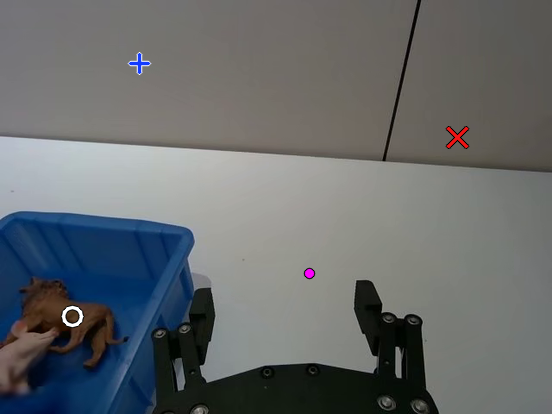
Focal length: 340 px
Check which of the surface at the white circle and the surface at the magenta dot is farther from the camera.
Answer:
surface at the magenta dot
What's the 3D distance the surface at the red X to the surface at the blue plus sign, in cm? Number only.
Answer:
45.2
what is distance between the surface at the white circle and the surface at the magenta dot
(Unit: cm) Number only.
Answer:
21.6
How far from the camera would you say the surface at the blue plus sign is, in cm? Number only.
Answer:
46.5
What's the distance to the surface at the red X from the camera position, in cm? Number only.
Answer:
46.7
